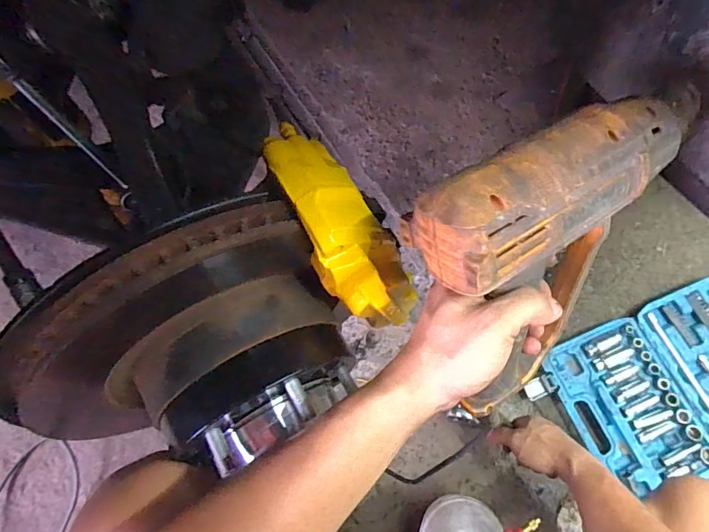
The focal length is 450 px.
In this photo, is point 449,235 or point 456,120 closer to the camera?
point 449,235

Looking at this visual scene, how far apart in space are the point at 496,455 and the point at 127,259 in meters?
0.682

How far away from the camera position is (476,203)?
9.12 inches

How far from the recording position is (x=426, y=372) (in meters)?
0.284

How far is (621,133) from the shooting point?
0.857ft

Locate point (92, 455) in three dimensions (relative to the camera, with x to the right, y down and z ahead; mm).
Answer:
(-450, 325, 799)

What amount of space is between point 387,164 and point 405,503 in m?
0.655

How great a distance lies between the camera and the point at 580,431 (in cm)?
72.9

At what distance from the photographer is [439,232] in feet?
0.816

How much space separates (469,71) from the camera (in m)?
1.042

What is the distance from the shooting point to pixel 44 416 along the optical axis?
35.3 centimetres

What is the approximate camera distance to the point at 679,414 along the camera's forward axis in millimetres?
722

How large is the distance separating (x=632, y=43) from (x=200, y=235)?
42.0cm

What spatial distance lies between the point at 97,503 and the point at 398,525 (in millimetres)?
530

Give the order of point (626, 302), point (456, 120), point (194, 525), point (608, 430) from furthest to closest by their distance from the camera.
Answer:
point (456, 120), point (626, 302), point (608, 430), point (194, 525)

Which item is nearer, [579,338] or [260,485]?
[260,485]

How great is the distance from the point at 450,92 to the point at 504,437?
2.489 feet

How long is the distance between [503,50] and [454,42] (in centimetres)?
12.0

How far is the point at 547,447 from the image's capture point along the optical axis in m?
0.562

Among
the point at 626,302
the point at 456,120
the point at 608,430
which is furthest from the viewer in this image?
the point at 456,120

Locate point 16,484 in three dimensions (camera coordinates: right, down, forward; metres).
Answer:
(-0.567, 0.367, 0.787)

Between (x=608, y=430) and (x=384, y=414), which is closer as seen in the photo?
(x=384, y=414)

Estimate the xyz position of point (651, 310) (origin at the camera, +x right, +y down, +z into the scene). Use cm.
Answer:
(54.2, 8.0, 79.5)
